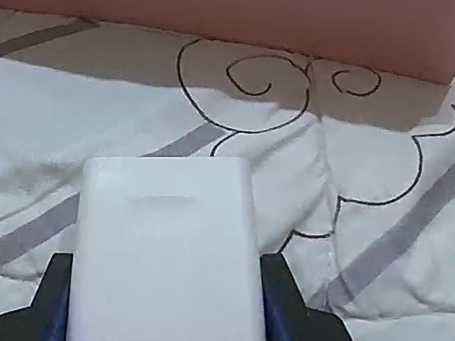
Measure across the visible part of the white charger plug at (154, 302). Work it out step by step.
Physical size ≈ 3.7 cm
Edge pixels: (69, 300), (262, 305)
Size in the image = √((262 − 69)² + (305 − 300)²) = 193 px
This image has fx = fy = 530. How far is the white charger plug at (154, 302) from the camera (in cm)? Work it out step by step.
Distance from the camera = focal length × physical size ÷ size in the image = 530 × 3.7 ÷ 193 = 10.2 cm
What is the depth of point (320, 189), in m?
0.13
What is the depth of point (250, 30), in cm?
16.5
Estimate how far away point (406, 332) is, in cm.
10.5
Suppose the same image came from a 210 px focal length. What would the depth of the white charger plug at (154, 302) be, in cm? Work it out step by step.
Distance from the camera = focal length × physical size ÷ size in the image = 210 × 3.7 ÷ 193 = 4.0 cm
